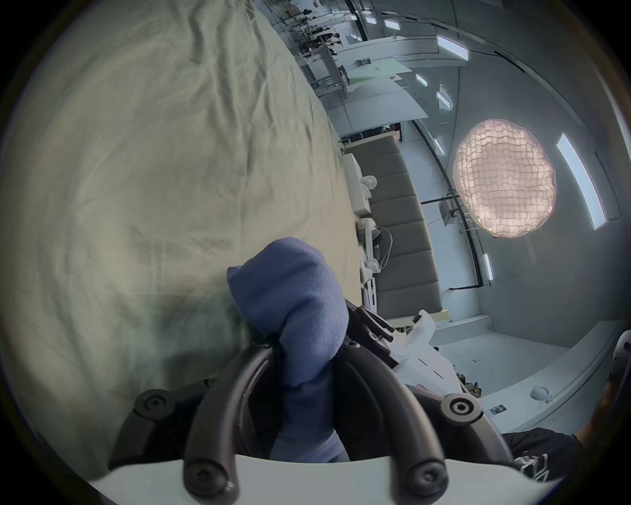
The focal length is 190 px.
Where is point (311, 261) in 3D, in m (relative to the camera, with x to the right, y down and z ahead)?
(-0.002, 0.004, 0.096)

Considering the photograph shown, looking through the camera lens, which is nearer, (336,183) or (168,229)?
(168,229)

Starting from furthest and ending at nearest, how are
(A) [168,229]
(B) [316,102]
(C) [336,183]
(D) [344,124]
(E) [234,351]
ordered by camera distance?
(D) [344,124] > (B) [316,102] > (C) [336,183] > (E) [234,351] > (A) [168,229]

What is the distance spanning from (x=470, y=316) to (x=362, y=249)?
629.9 cm

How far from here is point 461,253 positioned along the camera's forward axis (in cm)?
467.7

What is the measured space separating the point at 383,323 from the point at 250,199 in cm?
21.9

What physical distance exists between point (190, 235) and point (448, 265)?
6301 millimetres

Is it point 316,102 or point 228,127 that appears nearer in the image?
point 228,127

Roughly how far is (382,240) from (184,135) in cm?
88.6

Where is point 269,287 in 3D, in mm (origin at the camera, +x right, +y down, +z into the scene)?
(-25, 19, 99)

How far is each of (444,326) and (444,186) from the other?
4.76m

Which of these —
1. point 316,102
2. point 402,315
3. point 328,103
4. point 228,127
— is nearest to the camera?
point 228,127

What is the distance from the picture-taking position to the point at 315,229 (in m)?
0.33

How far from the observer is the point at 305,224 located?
0.975ft

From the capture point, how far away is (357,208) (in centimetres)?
80.7

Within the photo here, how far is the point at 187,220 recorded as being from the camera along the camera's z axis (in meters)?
0.10

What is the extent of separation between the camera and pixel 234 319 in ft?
0.42

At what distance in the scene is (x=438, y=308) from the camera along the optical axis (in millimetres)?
758

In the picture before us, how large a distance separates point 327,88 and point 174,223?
4033 mm

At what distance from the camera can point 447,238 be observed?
5004mm

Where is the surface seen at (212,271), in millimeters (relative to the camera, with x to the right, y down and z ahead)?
(-74, 13, 120)

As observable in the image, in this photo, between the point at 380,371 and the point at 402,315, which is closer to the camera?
the point at 380,371

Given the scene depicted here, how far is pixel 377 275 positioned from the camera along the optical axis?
90.9 cm
